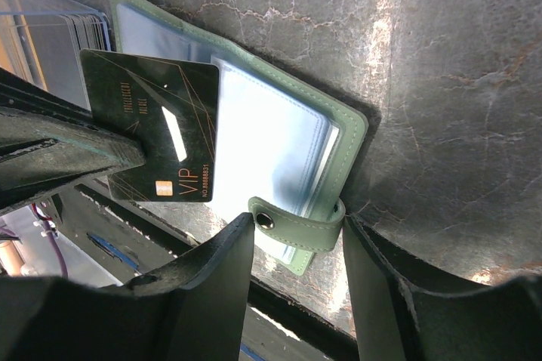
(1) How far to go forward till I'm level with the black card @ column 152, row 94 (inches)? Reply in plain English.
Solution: Measured along the approach axis, the fingertips are short of the black card @ column 152, row 94 by 1.6 in.
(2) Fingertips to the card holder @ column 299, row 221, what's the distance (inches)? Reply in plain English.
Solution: Distance from the claw tips to the card holder @ column 299, row 221 is estimated at 0.3 in.
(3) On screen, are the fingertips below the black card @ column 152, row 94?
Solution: Yes.
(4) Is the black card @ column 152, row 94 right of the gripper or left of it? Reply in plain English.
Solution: From the hand's current position, the black card @ column 152, row 94 is to the left.
